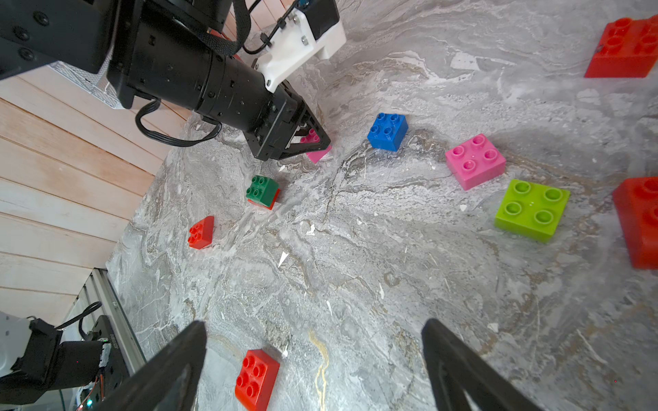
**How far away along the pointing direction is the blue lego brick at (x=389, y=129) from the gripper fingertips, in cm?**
20

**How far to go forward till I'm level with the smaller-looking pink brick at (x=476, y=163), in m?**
0.12

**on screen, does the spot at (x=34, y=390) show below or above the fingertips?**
below

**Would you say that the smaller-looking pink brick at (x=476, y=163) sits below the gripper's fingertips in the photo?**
no

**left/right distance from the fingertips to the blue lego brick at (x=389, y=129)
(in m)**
0.08 to the right

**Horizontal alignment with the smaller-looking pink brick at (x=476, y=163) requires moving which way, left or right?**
right

